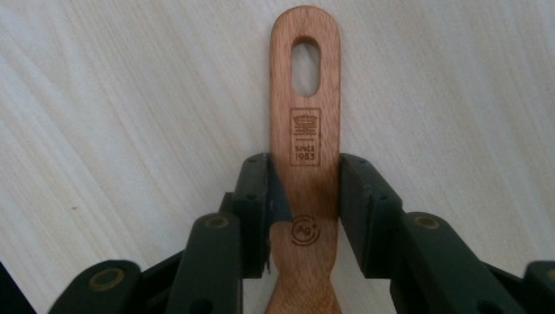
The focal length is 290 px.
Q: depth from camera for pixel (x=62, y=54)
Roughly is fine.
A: 11 cm
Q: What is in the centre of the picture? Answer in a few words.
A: A wooden utensil handle
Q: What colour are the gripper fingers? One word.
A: Black
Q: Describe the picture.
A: A black two-fingered gripper is positioned around a wooden utensil handle with a slot at its end, over a pale wood-grain surface.
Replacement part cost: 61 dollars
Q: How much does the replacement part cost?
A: The replacement part costs 61 dollars.
